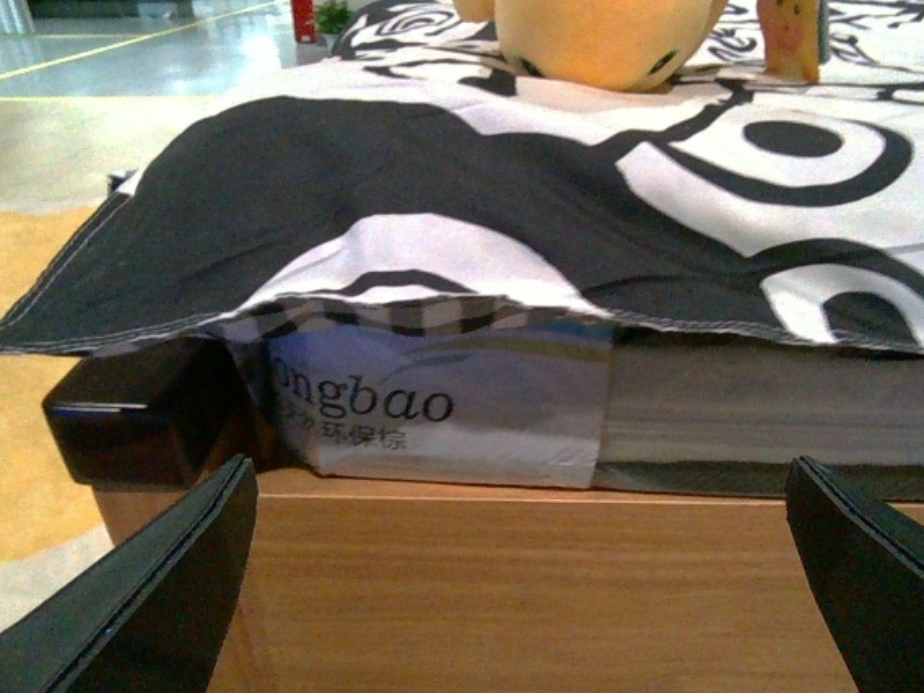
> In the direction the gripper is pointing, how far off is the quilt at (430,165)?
13.3 centimetres
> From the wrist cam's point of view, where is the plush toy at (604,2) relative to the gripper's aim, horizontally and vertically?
right: 4.9 centimetres, up: 5.6 centimetres
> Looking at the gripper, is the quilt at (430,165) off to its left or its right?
left
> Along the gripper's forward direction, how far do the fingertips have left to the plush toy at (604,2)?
22.1 centimetres
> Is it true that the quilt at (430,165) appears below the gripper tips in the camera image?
no
